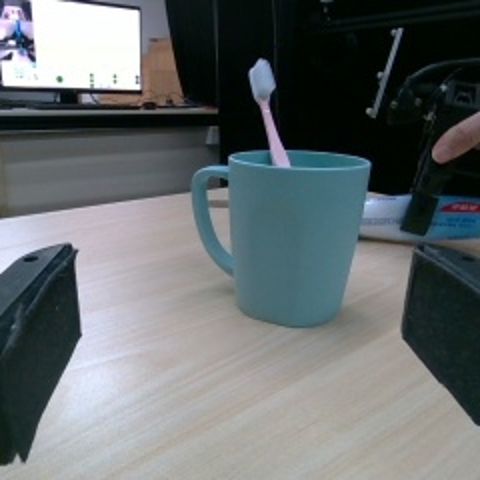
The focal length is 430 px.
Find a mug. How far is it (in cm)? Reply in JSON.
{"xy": [289, 237], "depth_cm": 25.0}
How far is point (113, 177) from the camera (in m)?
1.637
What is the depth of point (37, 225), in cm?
48.1
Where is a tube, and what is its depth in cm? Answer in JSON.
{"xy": [435, 217], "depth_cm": 40.4}
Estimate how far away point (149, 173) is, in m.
1.734
